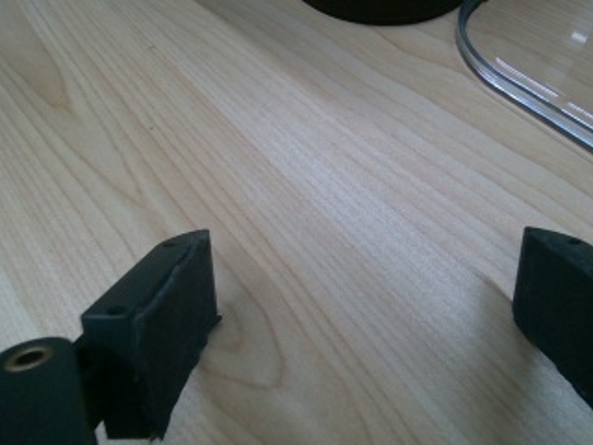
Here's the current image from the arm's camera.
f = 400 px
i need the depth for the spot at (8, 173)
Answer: Roughly 130 millimeters.
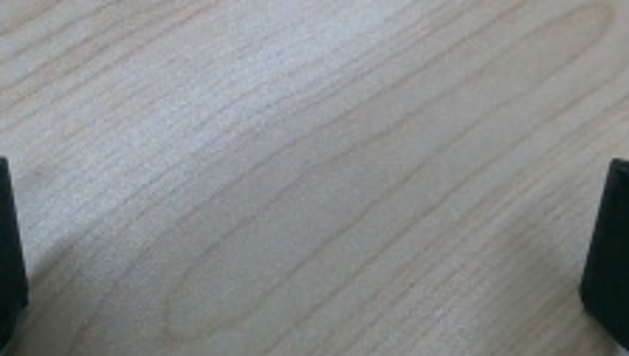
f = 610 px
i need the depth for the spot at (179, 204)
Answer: Roughly 99 millimeters.
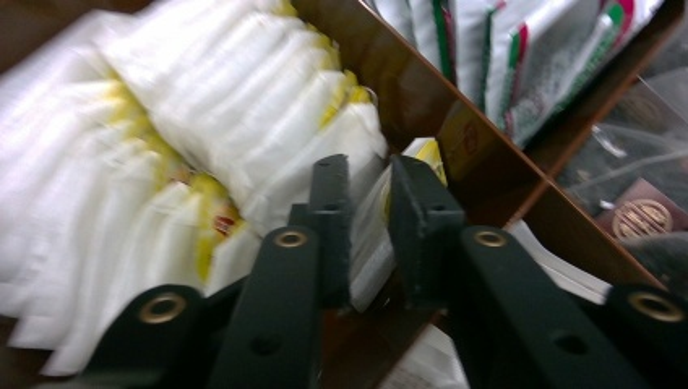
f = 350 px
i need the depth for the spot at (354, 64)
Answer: Roughly 124 millimeters.
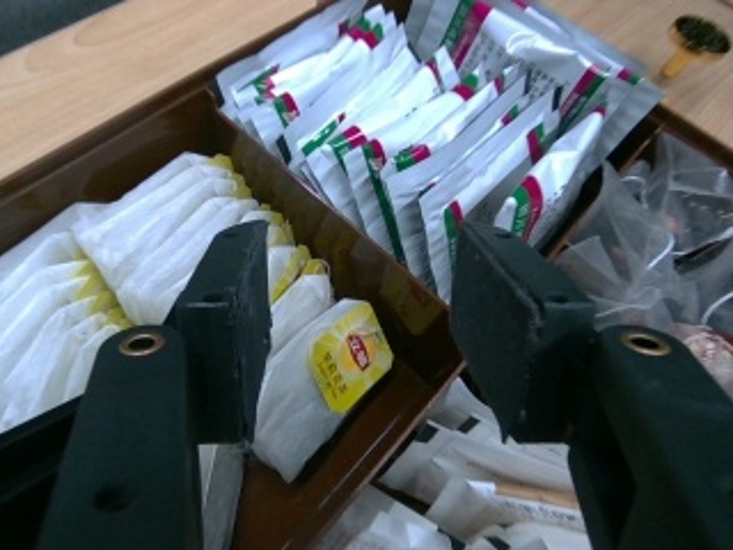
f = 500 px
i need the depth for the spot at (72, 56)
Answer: Roughly 240 millimeters.
